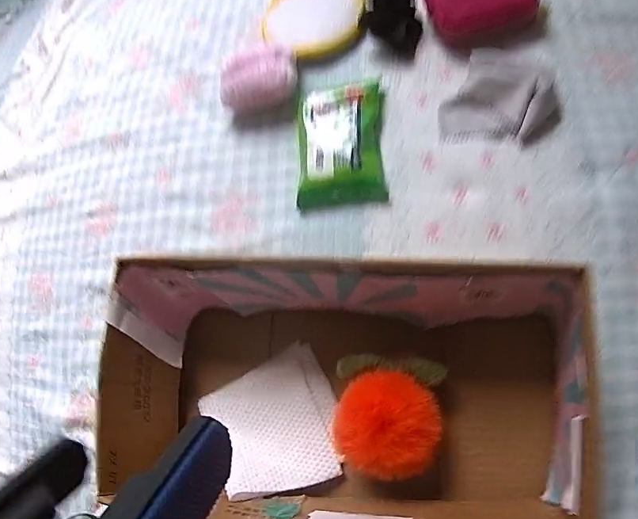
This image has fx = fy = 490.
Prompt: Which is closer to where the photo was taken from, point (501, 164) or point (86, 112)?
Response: Point (501, 164)

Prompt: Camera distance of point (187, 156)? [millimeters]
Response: 450 millimeters

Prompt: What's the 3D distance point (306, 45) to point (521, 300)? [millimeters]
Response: 302 millimeters

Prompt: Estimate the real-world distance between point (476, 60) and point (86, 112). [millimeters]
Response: 441 millimeters

